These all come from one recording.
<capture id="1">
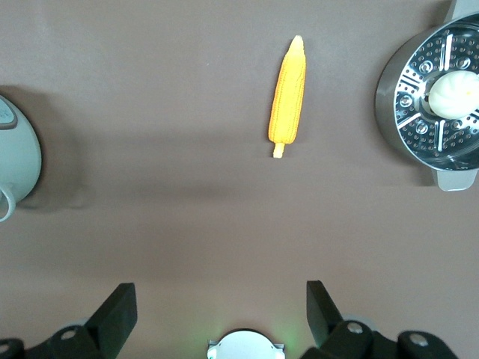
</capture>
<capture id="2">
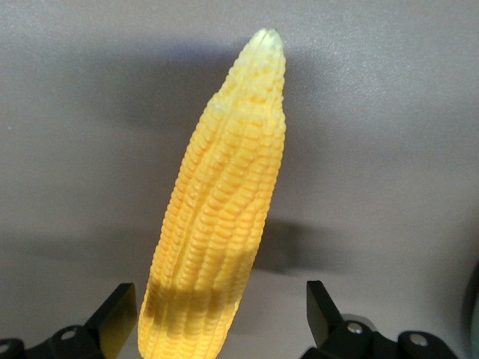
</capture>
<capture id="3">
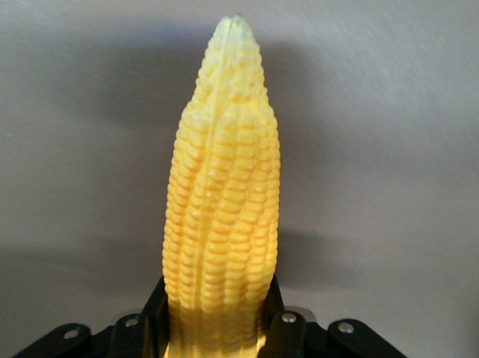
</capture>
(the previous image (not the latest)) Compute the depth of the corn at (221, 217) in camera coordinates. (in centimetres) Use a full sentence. The distance between the lens and the corn at (221, 217) is 11.6 centimeters.
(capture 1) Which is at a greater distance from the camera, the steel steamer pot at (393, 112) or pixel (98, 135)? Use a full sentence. Of the steel steamer pot at (393, 112) and pixel (98, 135), the camera is farther from pixel (98, 135).
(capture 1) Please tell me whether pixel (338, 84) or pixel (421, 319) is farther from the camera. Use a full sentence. Checking pixel (338, 84) against pixel (421, 319), the farther from the camera turns out to be pixel (421, 319).
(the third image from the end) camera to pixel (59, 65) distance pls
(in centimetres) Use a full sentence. From the look of it, pixel (59, 65) is 53.2 centimeters from the camera.
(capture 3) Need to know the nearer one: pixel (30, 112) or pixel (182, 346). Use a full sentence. Weighing pixel (30, 112) against pixel (182, 346) for camera distance, the nearer is pixel (182, 346).
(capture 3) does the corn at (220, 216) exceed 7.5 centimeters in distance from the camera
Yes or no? yes
